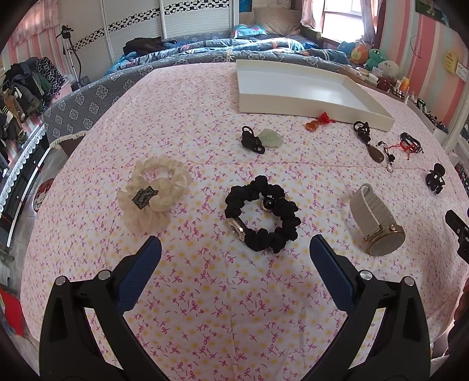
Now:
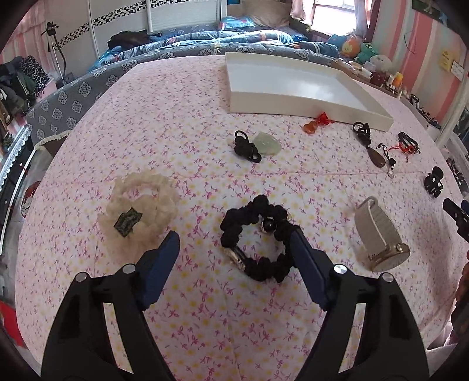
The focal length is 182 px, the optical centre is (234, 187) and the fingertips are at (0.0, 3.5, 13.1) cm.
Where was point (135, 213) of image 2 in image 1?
[152, 191]
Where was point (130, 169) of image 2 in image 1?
[149, 157]
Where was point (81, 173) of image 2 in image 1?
[102, 161]
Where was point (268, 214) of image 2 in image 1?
[268, 193]
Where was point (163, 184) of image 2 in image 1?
[178, 167]
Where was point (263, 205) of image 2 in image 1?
[263, 184]
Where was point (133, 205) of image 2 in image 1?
[150, 185]
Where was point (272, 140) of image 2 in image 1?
[275, 135]
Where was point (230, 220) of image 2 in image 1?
[234, 196]
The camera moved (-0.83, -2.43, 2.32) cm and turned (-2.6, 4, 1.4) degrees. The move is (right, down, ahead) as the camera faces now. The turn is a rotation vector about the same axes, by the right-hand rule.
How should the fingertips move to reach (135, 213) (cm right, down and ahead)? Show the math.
Same point in image 1: (152, 191)
Lens distortion: too large to triangulate
Depth by eye ≈ 13.9 cm
Right of the camera ≈ -8.5 cm
Down from the camera ≈ 2.3 cm
Offset = (right, down, depth) − fingertips = (-8.5, 2.3, 13.9) − (0.0, 3.5, 13.1) = (-8.5, -1.2, 0.8) cm
Is that point where the fingertips would close? no
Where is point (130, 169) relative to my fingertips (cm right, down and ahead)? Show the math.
Same point in image 1: (149, 157)
Lens distortion: large, but it has little effect on this depth
Without the rotation = (149, 157) rotated by (2.6, -4, -1.4) degrees = (131, 150)
Shift in y = 150 − 169 = -19 px
Pixels from centre = 150 − 187 = -37 px
Depth = (focal length × move down − pixels from centre × move ahead) ÷ shift = (182 × (-2.43) − (-37) × 2.32) ÷ (-19) = (-442.26 − (-85.84)) ÷ (-19) = -356.42 ÷ (-19) = 18.8 cm
Right of the camera ≈ -12.2 cm
Down from the camera ≈ -2.1 cm
Offset = (right, down, depth) − fingertips = (-12.2, -2.1, 18.8) − (0.0, 3.5, 13.1) = (-12.2, -5.6, 5.7) cm
Is that point where the fingertips would close? no
